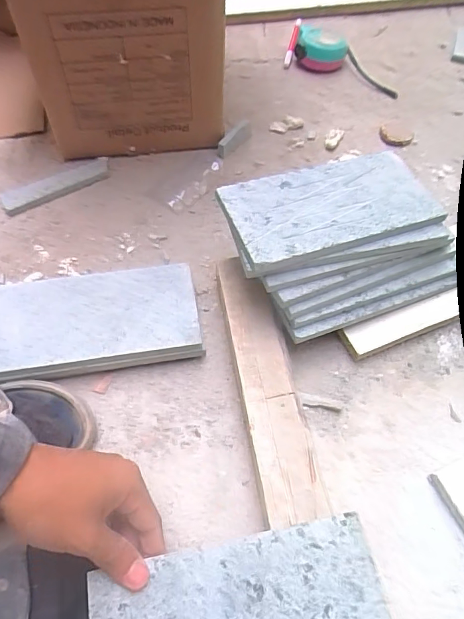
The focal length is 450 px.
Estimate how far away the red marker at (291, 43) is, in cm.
76.9
